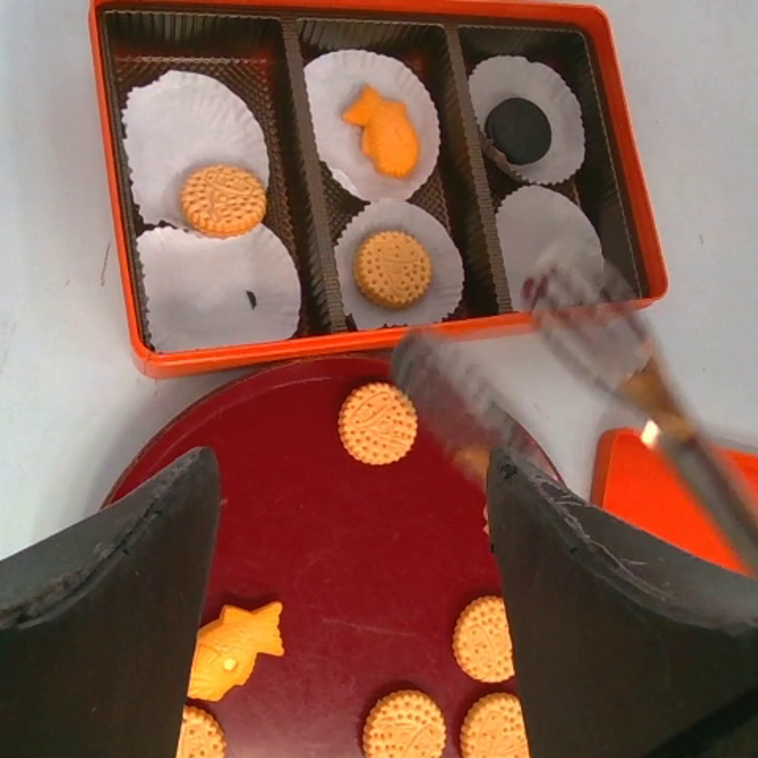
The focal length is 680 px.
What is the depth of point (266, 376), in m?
0.38
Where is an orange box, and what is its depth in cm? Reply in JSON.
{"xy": [365, 335], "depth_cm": 35.8}
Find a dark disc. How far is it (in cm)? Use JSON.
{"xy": [518, 133], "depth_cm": 45.6}
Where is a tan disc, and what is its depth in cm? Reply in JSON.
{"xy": [223, 199], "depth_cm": 38.3}
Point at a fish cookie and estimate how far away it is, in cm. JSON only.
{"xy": [382, 130], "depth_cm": 42.3}
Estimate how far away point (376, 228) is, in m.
0.42
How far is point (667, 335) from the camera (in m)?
0.48
